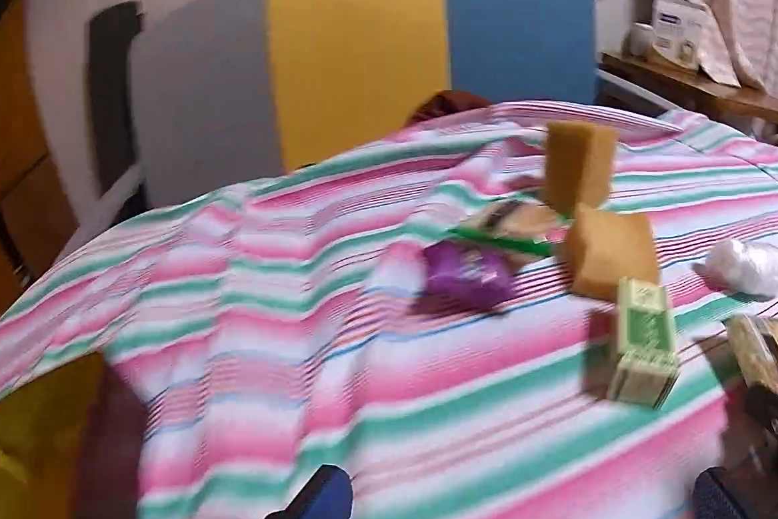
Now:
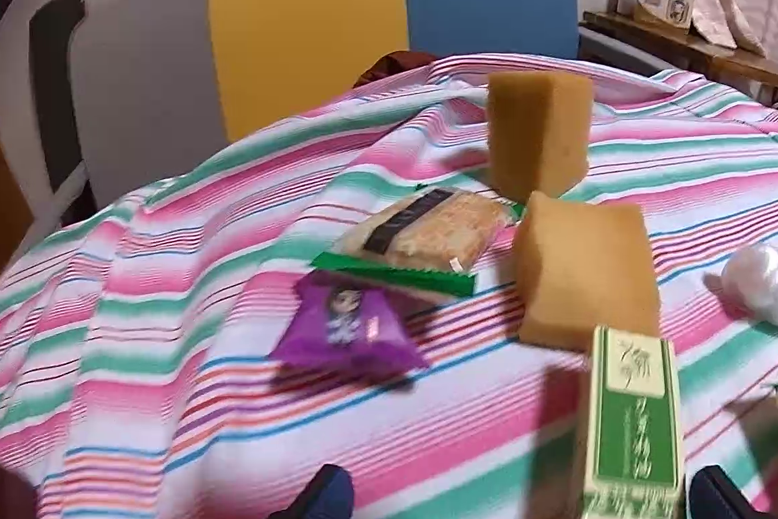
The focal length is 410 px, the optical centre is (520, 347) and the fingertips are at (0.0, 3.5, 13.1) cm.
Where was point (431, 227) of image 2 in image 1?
[520, 218]
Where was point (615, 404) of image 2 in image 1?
[635, 313]
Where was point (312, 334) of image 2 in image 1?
[450, 273]
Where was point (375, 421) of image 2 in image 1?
[485, 332]
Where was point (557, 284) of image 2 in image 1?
[597, 257]
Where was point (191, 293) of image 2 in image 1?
[317, 260]
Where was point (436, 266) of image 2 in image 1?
[529, 239]
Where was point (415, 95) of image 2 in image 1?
[480, 132]
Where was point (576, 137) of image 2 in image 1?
[605, 170]
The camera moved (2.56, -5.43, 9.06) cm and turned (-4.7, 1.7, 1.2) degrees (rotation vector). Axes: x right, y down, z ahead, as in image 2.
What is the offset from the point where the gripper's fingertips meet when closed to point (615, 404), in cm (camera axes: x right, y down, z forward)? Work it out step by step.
Match in image 1: (635, 313)
Lens distortion: small
Corrected for the turn = (635, 313) rotated by (4.7, -1.7, -1.2) degrees = (622, 277)
Shift in y = 277 − 404 = -127 px
Pixels from centre = 277 − 347 = -70 px
Depth = (focal length × move down − pixels from centre × move ahead) / shift = (410 × (-5.43) − (-70) × 9.06) / (-127) = (-2226.3 − (-634.2)) / (-127) = -1592.1 / (-127) = 12.5 cm
Right of the camera = (x − centre x) × depth / focal length = (615 − 520) × 12.5 / 410 = 2.9 cm
Down from the camera = (y − centre y) × depth / focal length = (404 − 347) × 12.5 / 410 = 1.7 cm
Offset = (right, down, depth) − fingertips = (2.9, 1.7, 12.5) − (0.0, 3.5, 13.1) = (2.9, -1.8, -0.6) cm
Would the fingertips close on that exact spot? maybe
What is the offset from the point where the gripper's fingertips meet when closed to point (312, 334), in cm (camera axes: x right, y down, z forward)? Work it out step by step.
Match in image 1: (450, 273)
Lens distortion: too large to triangulate
Depth by eye ≈ 12.7 cm
Right of the camera ≈ -7.1 cm
Down from the camera ≈ -0.5 cm
Offset = (right, down, depth) − fingertips = (-7.1, -0.5, 12.7) − (0.0, 3.5, 13.1) = (-7.1, -4.0, -0.4) cm
Would the fingertips close on that exact spot? no
